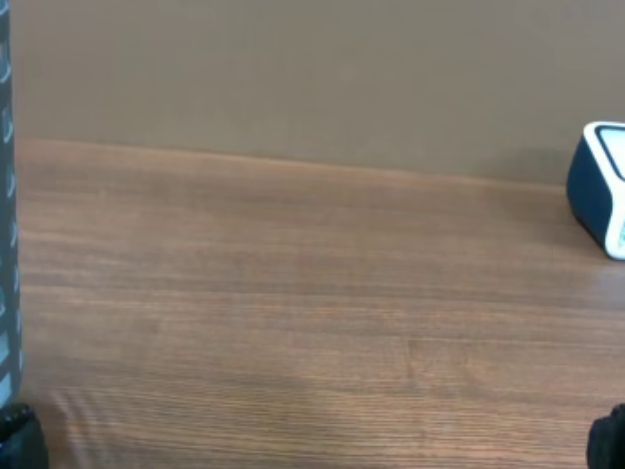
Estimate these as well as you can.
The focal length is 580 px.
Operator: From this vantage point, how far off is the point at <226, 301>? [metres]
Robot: 0.41 metres.
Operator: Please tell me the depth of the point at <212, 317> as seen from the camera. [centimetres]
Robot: 39 centimetres.
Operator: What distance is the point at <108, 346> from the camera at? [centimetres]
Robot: 36 centimetres.
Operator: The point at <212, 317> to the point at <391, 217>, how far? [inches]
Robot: 8 inches.
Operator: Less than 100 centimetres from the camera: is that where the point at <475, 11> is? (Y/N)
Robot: Y.
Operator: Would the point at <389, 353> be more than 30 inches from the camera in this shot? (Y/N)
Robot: N.
